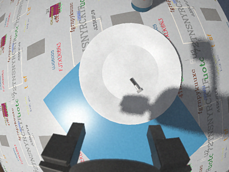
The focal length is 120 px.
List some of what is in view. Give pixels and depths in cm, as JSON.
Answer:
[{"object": "bolt", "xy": [136, 86], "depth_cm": 20.2}, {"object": "plate", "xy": [125, 63], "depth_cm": 21.2}]

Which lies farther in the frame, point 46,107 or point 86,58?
point 46,107

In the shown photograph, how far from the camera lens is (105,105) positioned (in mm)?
204

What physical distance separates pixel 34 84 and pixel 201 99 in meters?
0.357

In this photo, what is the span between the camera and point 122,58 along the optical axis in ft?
0.699

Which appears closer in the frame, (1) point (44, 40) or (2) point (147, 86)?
(2) point (147, 86)

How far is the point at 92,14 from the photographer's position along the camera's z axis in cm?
22.9

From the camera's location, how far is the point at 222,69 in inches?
7.56

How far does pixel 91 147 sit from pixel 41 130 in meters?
0.124

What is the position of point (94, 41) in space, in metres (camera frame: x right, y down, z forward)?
(-0.036, -0.078, 0.206)

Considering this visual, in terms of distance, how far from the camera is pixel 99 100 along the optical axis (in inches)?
8.08

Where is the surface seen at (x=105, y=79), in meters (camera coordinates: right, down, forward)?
(-0.016, -0.012, 0.215)

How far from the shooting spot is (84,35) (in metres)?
0.229

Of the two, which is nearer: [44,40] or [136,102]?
[136,102]

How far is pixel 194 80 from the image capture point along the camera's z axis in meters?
0.200

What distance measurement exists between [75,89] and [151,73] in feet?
0.466

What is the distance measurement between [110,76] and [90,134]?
0.117 metres

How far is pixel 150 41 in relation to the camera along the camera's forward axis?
20.2 cm
